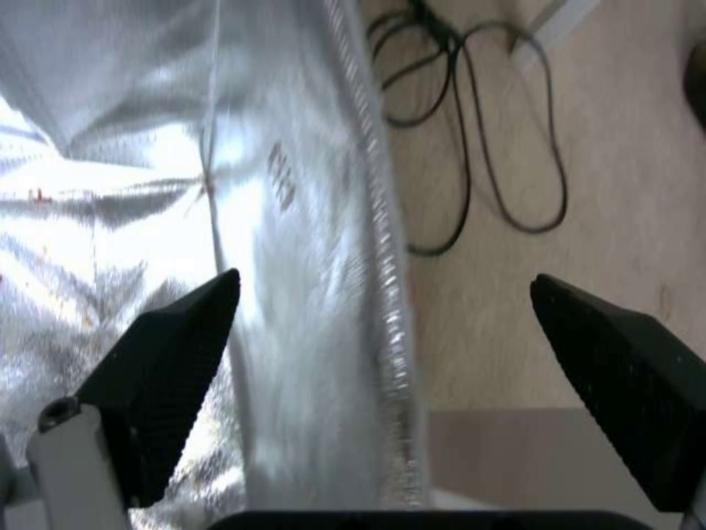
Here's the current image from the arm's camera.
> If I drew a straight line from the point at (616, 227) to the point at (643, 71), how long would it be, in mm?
~327 millimeters
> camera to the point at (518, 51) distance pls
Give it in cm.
~57.6 centimeters
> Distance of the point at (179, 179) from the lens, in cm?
~32.9 centimeters
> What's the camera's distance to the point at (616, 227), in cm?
~60.2 centimeters
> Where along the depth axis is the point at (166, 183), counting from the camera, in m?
~0.326 meters
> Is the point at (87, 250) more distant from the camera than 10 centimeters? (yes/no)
yes
